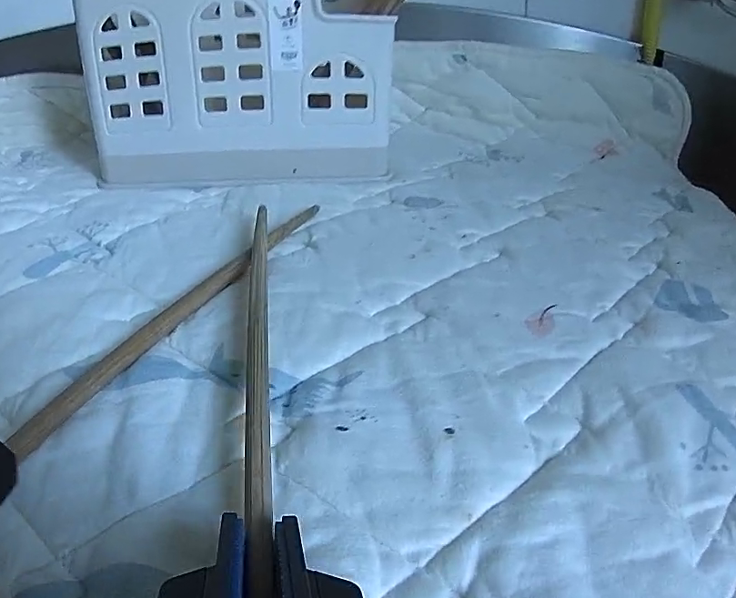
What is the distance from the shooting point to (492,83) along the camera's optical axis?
446mm

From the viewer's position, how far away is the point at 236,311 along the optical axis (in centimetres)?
21.3

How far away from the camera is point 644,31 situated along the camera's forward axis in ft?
1.45

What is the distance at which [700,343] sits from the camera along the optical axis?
221 mm

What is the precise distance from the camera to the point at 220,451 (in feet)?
0.50

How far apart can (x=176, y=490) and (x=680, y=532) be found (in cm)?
14.8

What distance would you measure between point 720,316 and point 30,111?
0.54 meters

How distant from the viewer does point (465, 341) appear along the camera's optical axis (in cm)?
20.8

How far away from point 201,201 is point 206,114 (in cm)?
5.7

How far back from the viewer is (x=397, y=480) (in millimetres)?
148

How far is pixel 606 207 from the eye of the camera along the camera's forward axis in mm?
354

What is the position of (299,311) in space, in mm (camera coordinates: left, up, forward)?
(26, -5, 216)

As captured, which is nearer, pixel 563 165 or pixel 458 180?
pixel 458 180

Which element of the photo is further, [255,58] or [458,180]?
[458,180]

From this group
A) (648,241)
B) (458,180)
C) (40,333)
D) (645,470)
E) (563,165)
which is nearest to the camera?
(645,470)

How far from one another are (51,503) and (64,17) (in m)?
0.47

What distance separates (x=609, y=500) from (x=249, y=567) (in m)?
0.10

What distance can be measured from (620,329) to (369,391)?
4.73 inches

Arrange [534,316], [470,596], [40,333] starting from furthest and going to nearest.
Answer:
[534,316], [40,333], [470,596]

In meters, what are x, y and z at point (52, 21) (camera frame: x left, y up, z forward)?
(0.272, 0.275, 0.419)

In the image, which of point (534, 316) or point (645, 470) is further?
point (534, 316)

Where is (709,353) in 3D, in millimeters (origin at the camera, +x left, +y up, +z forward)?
(-153, -17, 215)

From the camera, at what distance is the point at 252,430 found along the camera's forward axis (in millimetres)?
150
